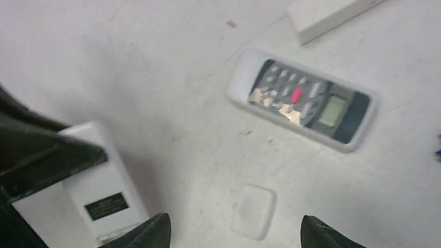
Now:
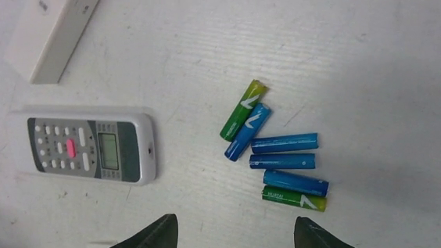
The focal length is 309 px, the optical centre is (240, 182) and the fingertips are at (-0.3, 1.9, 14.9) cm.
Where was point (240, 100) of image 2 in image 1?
out of view
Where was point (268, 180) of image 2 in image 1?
out of view
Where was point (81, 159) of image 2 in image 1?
[301, 107]
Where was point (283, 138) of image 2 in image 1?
out of view
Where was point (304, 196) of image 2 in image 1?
out of view
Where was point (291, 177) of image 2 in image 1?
out of view
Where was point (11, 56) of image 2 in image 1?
[296, 7]
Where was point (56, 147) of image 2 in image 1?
[281, 90]
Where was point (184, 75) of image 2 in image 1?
[427, 81]
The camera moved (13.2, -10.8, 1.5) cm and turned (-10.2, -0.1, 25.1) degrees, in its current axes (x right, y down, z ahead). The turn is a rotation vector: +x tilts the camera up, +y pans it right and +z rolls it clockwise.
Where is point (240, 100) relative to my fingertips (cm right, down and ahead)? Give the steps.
Same point in image 1: out of view, so can't triangulate
Depth ~ 19.8 cm
Right of the camera = (x - centre x) * depth / focal length = (240 - 240) * 19.8 / 309 = 0.0 cm
Down from the camera = (y - centre y) * depth / focal length = (100 - 182) * 19.8 / 309 = -5.3 cm
From the fingertips = (right, down, depth) - fingertips = (0.0, -5.3, 19.8) - (-0.3, 1.9, 14.9) = (0.3, -7.2, 4.9) cm
Between the fingers? no
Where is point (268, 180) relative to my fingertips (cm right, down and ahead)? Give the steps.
Same point in image 1: out of view, so can't triangulate
Depth ~ 20.6 cm
Right of the camera = (x - centre x) * depth / focal length = (268 - 240) * 20.6 / 309 = 1.9 cm
Down from the camera = (y - centre y) * depth / focal length = (180 - 182) * 20.6 / 309 = -0.1 cm
From the fingertips = (right, down, depth) - fingertips = (1.9, -0.1, 20.6) - (-0.3, 1.9, 14.9) = (2.2, -2.0, 5.7) cm
Between the fingers? no
